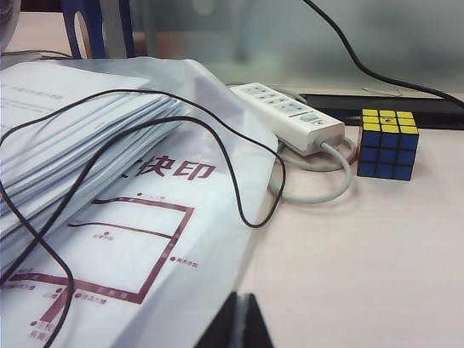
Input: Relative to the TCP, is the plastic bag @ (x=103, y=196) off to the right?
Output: Nope.
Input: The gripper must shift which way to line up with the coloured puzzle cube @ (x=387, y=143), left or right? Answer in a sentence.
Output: Measured against the claw, the coloured puzzle cube @ (x=387, y=143) lies right.
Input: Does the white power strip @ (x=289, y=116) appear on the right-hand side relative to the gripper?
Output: Yep.
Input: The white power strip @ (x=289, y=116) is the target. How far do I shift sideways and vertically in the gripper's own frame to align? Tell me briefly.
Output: You'd move 0.018 m right and 0.117 m down.
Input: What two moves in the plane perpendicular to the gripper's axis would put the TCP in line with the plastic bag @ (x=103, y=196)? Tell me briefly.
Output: You'd move 0.148 m left and 0.126 m down.
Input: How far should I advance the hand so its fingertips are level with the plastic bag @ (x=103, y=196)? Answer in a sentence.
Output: Only counting the approach direction, the plastic bag @ (x=103, y=196) is forward of the fingertip plane by 0.211 m.
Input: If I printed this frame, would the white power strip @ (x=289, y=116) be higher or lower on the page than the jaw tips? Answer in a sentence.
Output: In the frame, the white power strip @ (x=289, y=116) appears higher than the jaw tips.
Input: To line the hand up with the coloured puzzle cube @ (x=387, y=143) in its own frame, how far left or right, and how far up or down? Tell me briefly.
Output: Shift 0.120 m right and 0.116 m down.
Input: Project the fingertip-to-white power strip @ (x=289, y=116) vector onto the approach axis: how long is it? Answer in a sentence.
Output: The forward distance from the fingertips along the approach axis to the white power strip @ (x=289, y=116) is 0.362 m.
